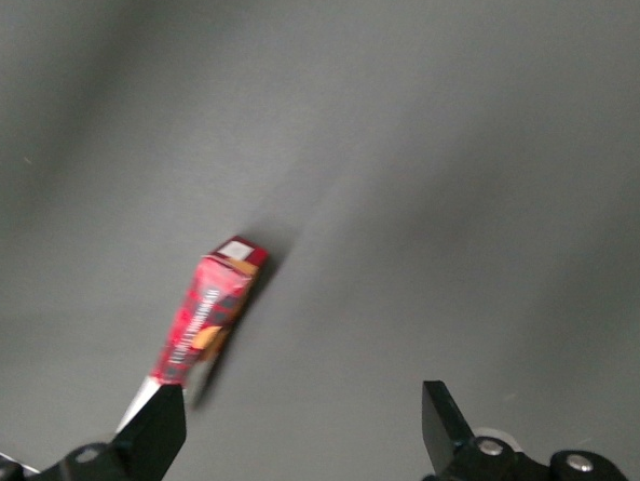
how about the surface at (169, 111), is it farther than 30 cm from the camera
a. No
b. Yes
b.
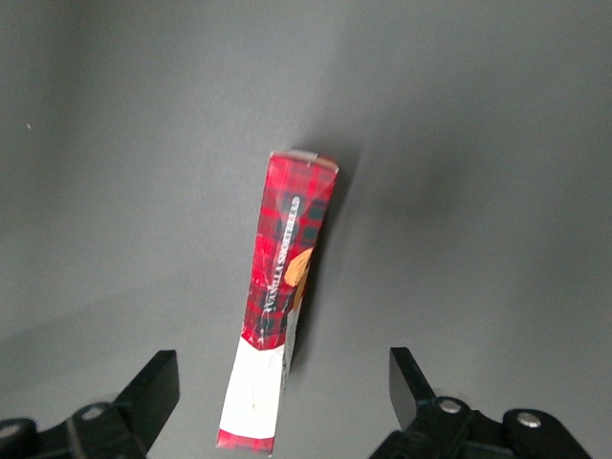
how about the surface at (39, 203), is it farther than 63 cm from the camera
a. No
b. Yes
a.
